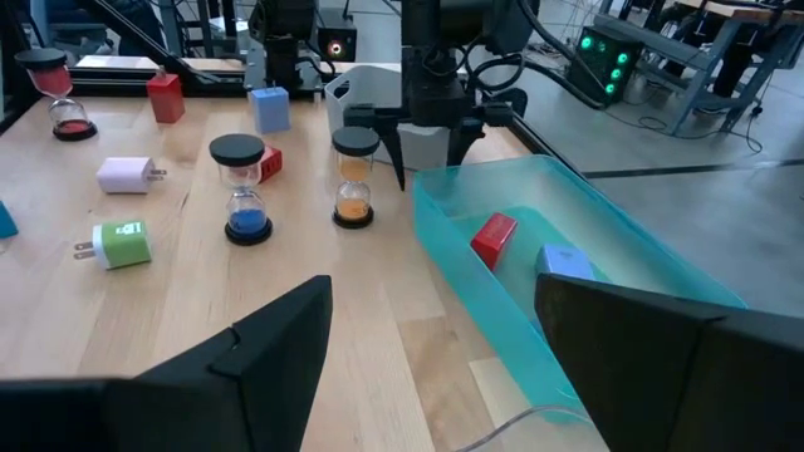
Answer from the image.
[request] If y grows downward from the top of the photo, does the blue-sand timer near (239, 148) have a bigger y than the red block near (493, 237)?
[reply] No
[request] If columns are counted from the image's right edge, is the blue-sand timer near (239, 148)'s column number minus the red block near (493, 237)'s positive or negative?
[reply] Positive
[request] Turn the picture a quarter turn counterclockwise: would the orange-sand timer near (356, 139) be below or above the red block near (493, 237)?
[reply] Below
